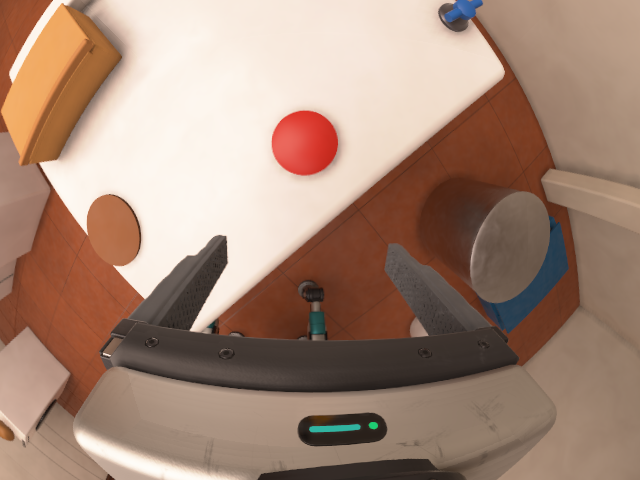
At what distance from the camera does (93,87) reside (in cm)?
20.5

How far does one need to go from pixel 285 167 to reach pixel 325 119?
0.217ft

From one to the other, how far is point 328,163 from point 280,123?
0.217ft

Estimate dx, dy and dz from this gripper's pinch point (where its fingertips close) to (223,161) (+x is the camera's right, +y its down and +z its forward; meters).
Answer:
(-0.097, -0.097, 0.062)

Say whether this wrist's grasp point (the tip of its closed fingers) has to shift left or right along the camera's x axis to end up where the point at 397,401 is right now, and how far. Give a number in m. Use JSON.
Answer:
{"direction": "right", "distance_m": 0.028}

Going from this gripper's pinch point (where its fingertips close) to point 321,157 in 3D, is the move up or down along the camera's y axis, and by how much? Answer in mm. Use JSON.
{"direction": "up", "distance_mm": 96}

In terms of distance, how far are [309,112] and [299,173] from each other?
6.6 centimetres

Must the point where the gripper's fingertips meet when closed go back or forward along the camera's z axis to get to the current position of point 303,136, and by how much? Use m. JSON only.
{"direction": "forward", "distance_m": 0.048}

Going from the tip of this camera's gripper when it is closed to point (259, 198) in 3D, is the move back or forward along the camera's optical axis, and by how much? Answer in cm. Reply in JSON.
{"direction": "forward", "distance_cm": 7.8}

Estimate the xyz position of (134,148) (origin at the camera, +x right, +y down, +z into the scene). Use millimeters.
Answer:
(-224, -111, 252)

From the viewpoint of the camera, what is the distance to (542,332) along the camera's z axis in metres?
1.629

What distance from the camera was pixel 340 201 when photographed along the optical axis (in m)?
0.295

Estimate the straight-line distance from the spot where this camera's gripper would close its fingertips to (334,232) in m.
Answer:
0.995

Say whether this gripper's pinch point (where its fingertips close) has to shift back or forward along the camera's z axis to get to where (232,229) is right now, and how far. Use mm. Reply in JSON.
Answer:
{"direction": "forward", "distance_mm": 87}

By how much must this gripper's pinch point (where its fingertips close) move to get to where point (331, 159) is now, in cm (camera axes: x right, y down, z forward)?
(2.1, -9.6, 6.2)

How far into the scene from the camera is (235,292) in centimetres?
32.2

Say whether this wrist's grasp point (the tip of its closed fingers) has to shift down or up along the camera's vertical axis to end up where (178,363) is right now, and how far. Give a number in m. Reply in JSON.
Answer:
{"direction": "down", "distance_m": 0.022}

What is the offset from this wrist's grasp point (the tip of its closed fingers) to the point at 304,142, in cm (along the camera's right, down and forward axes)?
(-0.7, -11.0, 5.0)

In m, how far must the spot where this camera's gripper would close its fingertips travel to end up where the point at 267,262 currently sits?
0.118

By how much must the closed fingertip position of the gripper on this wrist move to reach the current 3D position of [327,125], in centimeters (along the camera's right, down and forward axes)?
(1.7, -13.0, 4.9)
